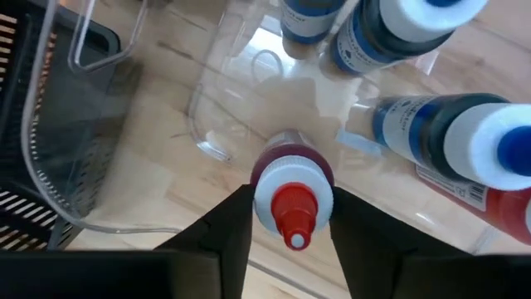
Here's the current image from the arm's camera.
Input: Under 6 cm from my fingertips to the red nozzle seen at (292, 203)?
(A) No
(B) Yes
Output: B
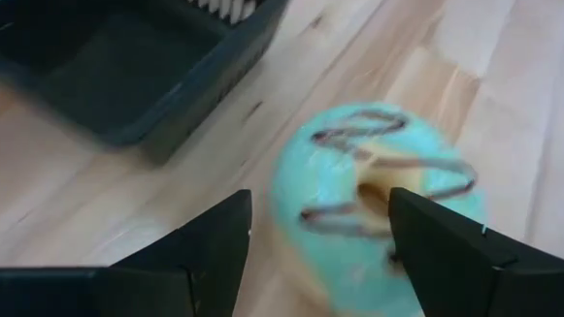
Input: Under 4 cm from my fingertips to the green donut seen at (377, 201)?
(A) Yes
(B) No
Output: A
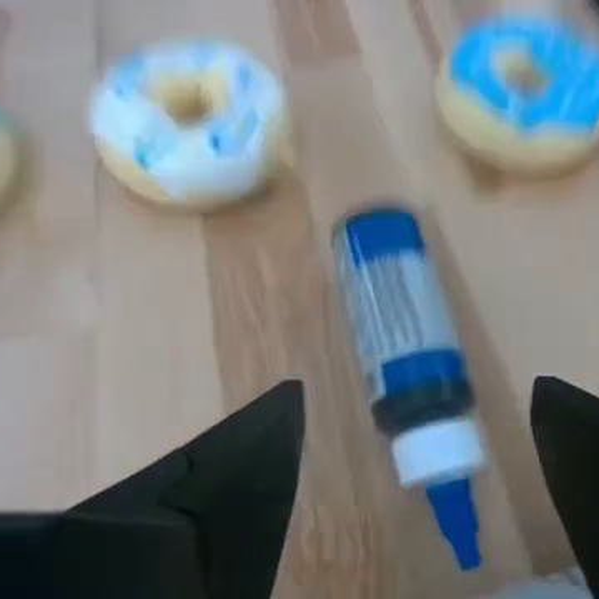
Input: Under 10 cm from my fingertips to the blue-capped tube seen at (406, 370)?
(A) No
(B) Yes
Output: B
